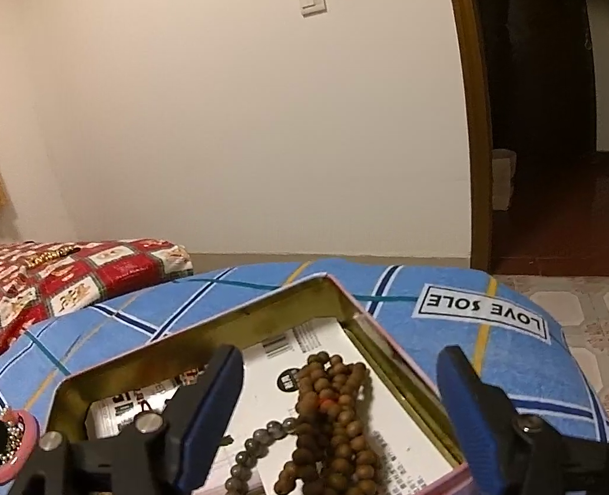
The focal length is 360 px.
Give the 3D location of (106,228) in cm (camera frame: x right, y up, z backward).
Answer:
(-117.9, 12.1, -191.9)

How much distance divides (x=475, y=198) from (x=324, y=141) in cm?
54.5

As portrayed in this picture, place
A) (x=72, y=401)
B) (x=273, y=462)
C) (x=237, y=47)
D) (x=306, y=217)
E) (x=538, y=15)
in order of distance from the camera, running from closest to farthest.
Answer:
(x=273, y=462)
(x=72, y=401)
(x=237, y=47)
(x=306, y=217)
(x=538, y=15)

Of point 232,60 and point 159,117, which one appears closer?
point 232,60

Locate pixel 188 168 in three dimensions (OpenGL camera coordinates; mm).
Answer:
(-500, 337, -1473)

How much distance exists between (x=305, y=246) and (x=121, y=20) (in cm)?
133.1

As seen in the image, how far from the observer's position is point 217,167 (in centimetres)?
141.7

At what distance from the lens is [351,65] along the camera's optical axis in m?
1.033

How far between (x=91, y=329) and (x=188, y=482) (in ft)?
0.975

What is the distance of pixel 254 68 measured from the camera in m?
1.152

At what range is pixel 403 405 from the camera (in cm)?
15.9

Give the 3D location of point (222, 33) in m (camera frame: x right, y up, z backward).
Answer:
(-0.312, 0.776, -1.124)

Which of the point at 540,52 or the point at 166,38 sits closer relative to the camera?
the point at 166,38

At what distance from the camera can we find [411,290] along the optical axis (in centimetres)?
24.6

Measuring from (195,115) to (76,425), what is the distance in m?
1.354

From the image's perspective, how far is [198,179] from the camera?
4.859 ft

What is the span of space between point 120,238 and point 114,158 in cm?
49.9

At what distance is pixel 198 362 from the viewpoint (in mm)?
215

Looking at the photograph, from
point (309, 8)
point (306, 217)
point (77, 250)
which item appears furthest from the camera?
point (306, 217)

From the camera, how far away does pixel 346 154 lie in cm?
119.3

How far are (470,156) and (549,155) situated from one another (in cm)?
174.6

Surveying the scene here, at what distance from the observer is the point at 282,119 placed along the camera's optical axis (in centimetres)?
121.5

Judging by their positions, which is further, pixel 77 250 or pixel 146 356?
pixel 77 250
